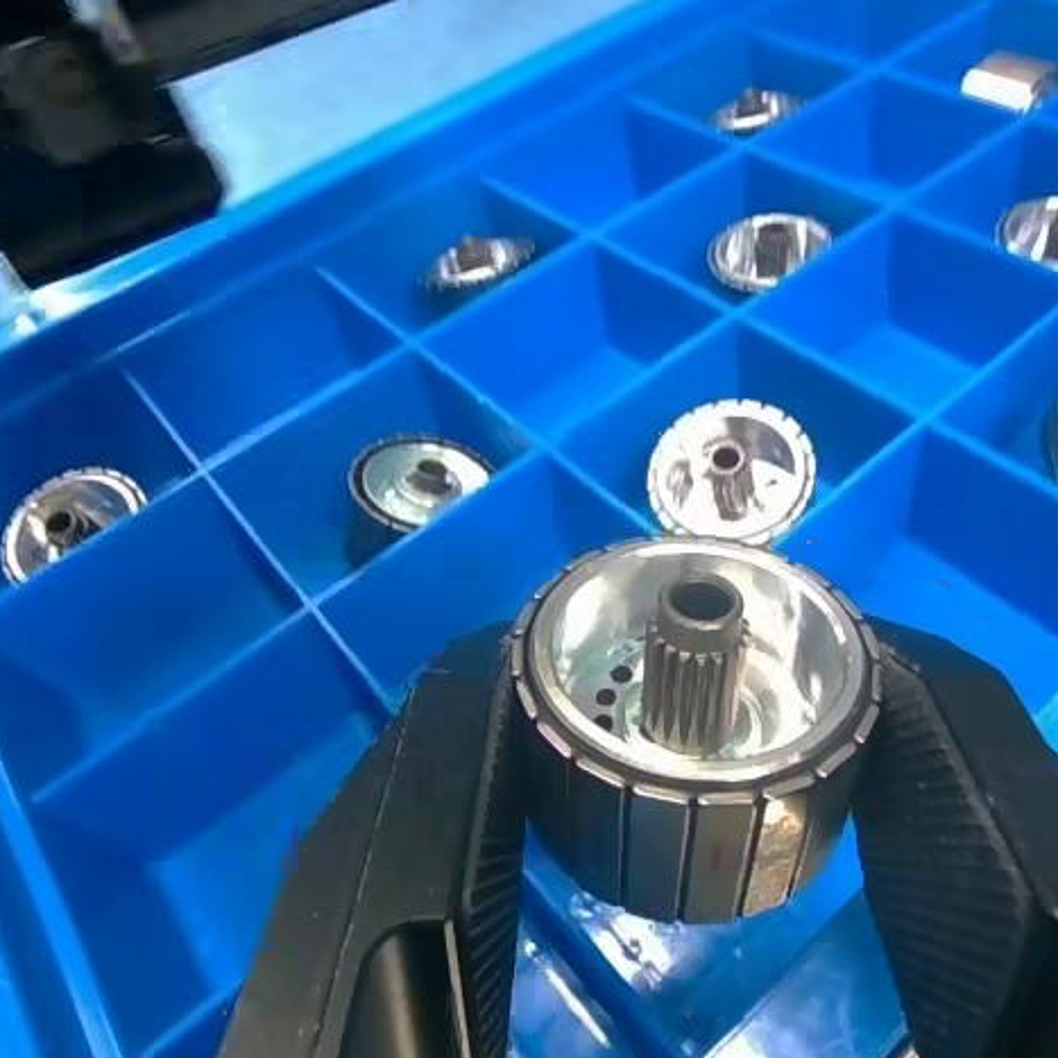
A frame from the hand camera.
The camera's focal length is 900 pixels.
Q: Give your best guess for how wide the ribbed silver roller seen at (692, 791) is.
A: 3.1 cm.
